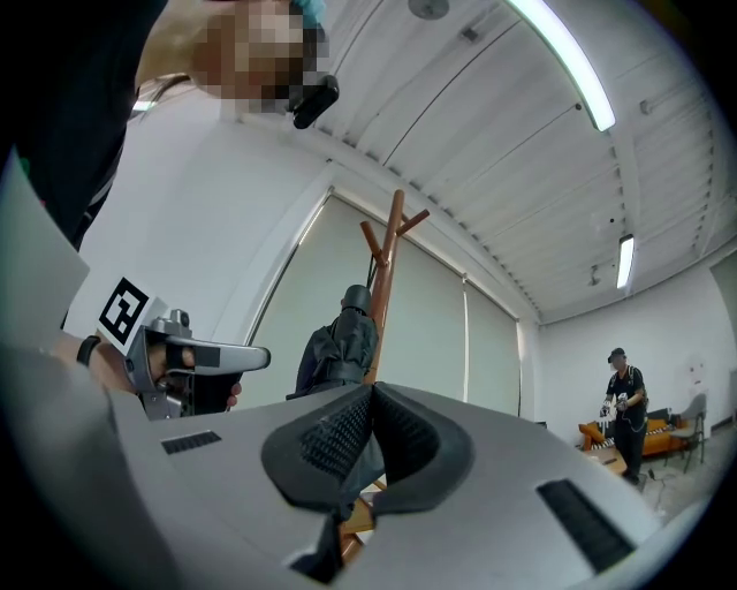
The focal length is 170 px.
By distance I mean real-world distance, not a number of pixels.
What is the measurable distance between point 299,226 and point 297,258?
0.209 meters

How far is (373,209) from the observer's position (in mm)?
1485

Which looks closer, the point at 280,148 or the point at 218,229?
the point at 218,229

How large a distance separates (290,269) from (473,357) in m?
1.989

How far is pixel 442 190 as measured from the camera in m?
1.472

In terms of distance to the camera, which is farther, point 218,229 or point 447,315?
point 447,315

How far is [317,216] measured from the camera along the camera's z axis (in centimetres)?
126.3

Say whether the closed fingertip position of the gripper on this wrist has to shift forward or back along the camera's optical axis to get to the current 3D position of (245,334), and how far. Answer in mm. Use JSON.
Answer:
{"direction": "forward", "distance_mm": 627}

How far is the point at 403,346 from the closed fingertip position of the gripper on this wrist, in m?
1.258

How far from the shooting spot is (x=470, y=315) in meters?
1.925

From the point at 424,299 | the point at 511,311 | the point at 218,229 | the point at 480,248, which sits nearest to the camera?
the point at 218,229

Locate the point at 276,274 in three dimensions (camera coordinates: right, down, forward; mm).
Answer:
(-550, -122, 941)

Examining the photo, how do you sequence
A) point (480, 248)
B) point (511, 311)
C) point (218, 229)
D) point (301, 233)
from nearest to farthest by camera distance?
point (218, 229)
point (301, 233)
point (480, 248)
point (511, 311)

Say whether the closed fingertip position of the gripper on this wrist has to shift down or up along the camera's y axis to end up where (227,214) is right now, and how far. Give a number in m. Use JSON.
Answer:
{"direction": "up", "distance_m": 0.516}

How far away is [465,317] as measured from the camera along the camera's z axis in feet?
6.111

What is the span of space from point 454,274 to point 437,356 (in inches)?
42.35

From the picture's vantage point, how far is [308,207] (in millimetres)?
1070

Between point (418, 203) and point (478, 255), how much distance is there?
38.25 inches

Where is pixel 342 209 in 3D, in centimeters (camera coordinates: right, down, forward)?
(-24.9, -75.6, 142.0)

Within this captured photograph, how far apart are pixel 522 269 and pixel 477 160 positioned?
1724 millimetres

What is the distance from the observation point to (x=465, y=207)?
1.563m

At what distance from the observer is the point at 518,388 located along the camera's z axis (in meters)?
2.150

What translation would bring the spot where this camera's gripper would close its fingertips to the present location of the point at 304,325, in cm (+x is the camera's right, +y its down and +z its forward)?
(-38.3, 12.3, 87.0)

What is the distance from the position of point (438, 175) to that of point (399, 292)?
114.4 centimetres

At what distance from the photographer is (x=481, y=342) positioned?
1.892 meters

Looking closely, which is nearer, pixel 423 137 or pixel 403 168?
pixel 423 137

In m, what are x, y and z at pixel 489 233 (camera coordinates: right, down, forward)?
(1.381, -0.724, 1.732)
